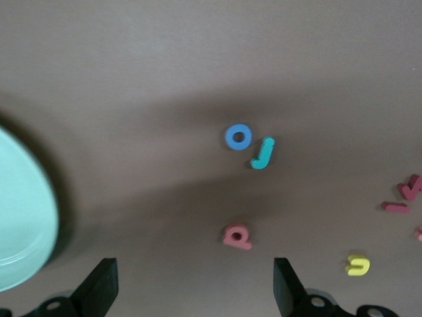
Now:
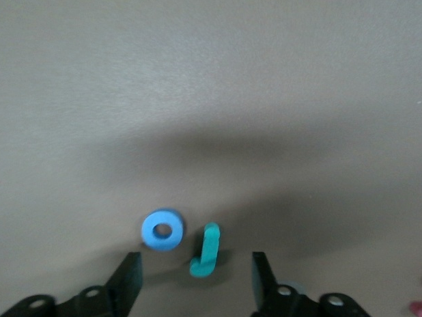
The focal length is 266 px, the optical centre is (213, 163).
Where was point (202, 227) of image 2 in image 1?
[262, 138]
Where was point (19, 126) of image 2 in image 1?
[156, 59]
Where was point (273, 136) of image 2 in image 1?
[316, 82]
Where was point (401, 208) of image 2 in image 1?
[388, 139]
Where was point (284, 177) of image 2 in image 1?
[318, 110]
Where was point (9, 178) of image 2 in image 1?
[146, 93]
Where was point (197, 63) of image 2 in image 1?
[276, 28]
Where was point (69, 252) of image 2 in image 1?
[177, 146]
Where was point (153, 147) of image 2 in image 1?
[240, 82]
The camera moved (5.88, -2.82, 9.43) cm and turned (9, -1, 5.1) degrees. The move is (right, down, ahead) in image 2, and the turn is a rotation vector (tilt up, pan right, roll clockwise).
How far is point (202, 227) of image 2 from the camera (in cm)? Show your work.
Same point in image 1: (262, 138)
Lens distortion: small
With the camera's turn undone = (262, 138) rotated by (-9, 1, -5.1) degrees = (266, 175)
Disparity in x = 266 - 202 = 64 px
Pixels from centre = 266 - 213 = 53 px
Depth = (focal length * move right - pixels from centre * move ahead) / disparity = (266 * 5.88 - 53 * 9.43) / 64 = (1564.08 - 499.79) / 64 = 1064.29 / 64 = 16.6 cm
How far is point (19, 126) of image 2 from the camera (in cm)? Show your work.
Same point in image 1: (156, 59)
Lens distortion: small
With the camera's turn undone = (156, 59) rotated by (-9, 1, -5.1) degrees = (157, 110)
Disparity in x = 157 - 19 = 138 px
Pixels from centre = 157 - 213 = -56 px
Depth = (focal length * move right - pixels from centre * move ahead) / disparity = (266 * 5.88 - (-56) * 9.43) / 138 = (1564.08 - (-528.08)) / 138 = 2092.16 / 138 = 15.2 cm
